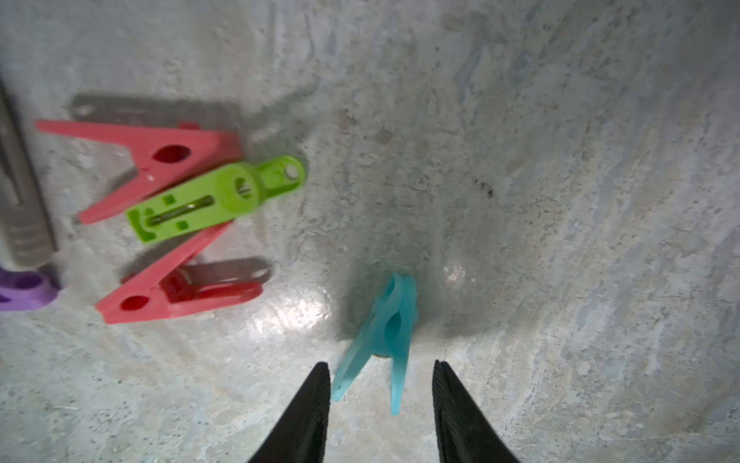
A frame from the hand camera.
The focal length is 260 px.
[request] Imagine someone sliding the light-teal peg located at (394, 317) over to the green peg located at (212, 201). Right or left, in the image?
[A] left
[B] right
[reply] [A]
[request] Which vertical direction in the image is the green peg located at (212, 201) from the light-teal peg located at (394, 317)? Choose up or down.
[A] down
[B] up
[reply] [B]
